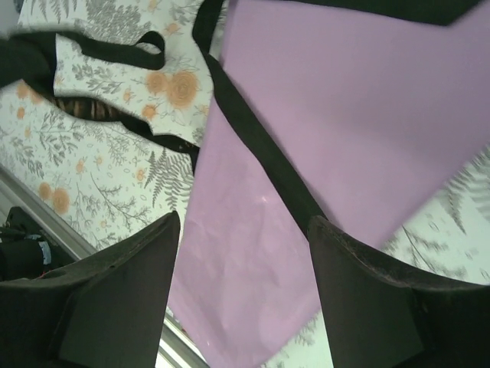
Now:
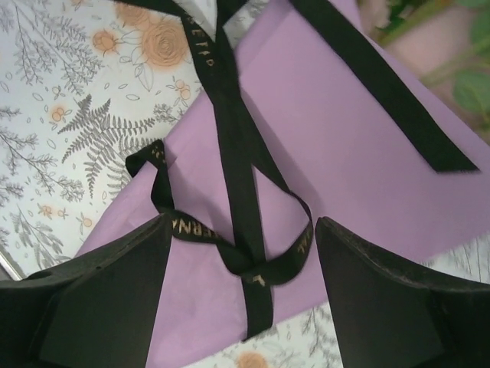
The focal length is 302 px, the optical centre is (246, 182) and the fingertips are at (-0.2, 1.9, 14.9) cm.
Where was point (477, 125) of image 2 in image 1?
out of view
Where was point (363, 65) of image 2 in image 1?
out of view
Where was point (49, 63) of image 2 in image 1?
[126, 145]
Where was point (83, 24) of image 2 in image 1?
[134, 109]
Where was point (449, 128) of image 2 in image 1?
out of view
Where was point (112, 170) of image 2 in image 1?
[184, 195]
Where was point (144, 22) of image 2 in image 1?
[165, 84]
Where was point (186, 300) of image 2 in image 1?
[264, 270]
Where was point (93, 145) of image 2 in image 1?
[166, 184]
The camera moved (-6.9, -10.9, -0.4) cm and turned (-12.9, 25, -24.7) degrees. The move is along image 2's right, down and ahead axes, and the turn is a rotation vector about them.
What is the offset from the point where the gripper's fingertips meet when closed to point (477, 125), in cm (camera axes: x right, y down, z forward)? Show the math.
Same point in image 1: out of view, so can't triangulate
Depth by eye ≈ 25.7 cm
Right of the camera ≈ 19.9 cm
Down from the camera ≈ -5.0 cm
Offset = (right, down, depth) - fingertips = (19.9, -5.0, 25.7) - (-0.2, 1.9, 14.9) = (20.1, -6.9, 10.8) cm
Would the fingertips close on that exact spot? no
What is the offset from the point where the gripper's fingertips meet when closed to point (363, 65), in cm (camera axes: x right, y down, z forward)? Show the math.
Same point in image 1: out of view, so can't triangulate
Depth by eye ≈ 23.9 cm
Right of the camera = (x - centre x) * depth / focal length = (363 - 246) * 23.9 / 302 = 9.3 cm
Down from the camera = (y - centre y) * depth / focal length = (65 - 182) * 23.9 / 302 = -9.3 cm
Offset = (right, down, depth) - fingertips = (9.3, -9.3, 23.9) - (-0.2, 1.9, 14.9) = (9.5, -11.2, 9.0) cm
Would the fingertips close on that exact spot? no
